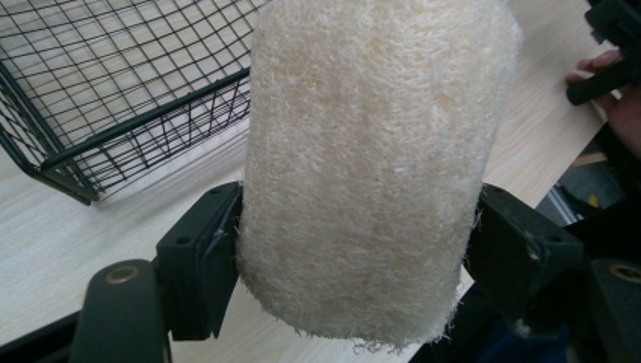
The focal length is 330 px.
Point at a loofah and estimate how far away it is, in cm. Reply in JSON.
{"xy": [381, 73], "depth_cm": 5.9}
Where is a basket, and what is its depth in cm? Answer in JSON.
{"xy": [126, 71], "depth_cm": 20.5}
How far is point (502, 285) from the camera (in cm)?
7.6
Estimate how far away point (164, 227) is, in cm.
19.5
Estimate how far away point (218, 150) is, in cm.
21.6
